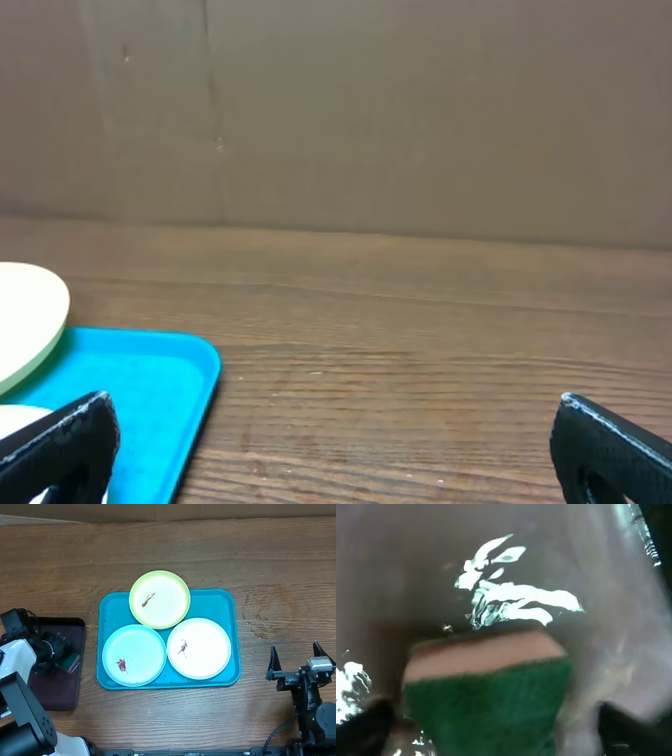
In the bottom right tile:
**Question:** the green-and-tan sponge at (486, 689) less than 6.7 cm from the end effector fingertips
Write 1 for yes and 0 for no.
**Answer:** 1

